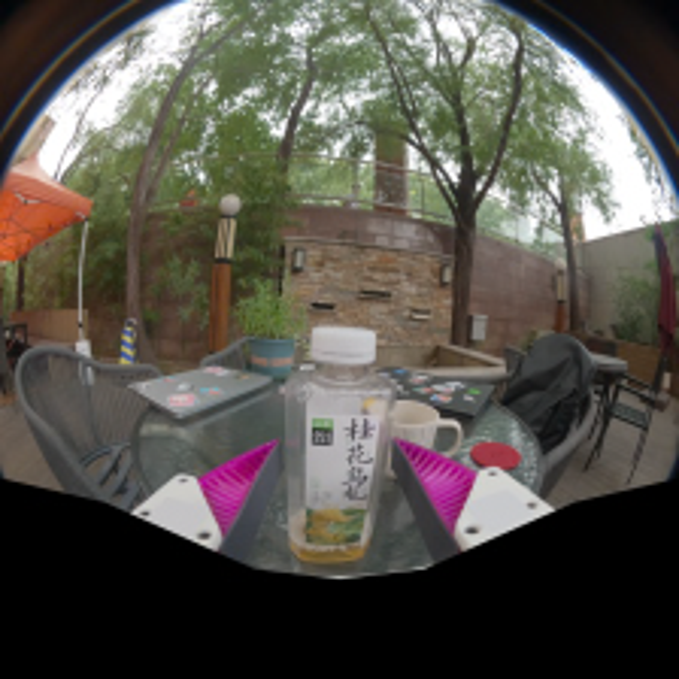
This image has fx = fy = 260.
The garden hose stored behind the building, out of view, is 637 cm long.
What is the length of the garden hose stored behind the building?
637 cm
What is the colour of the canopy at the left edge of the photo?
Orange
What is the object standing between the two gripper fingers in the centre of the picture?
It is a clear plastic bottle with a label.
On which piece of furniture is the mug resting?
The mug is resting on the glass table.
Is it the brick wall at pixel (380, 268) or the white cap at pixel (344, 347) that's closer to the camera? Tell me briefly.
Closer: the white cap
